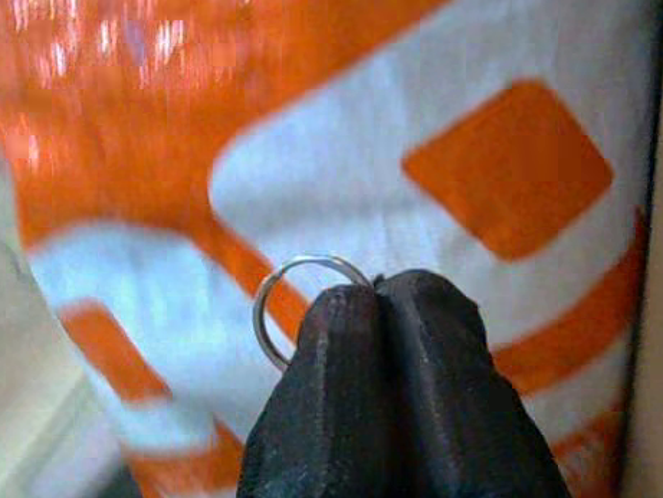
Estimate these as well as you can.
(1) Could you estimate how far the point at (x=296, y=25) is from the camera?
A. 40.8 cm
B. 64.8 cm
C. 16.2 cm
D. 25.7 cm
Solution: C
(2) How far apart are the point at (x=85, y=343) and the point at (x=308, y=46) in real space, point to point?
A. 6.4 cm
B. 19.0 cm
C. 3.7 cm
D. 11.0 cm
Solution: B
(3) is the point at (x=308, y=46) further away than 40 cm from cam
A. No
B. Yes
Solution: A
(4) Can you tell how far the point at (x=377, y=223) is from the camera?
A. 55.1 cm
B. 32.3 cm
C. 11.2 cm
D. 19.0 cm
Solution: D
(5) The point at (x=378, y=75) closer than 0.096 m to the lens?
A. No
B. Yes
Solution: A
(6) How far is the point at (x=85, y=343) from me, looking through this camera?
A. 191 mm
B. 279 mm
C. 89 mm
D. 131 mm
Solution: B
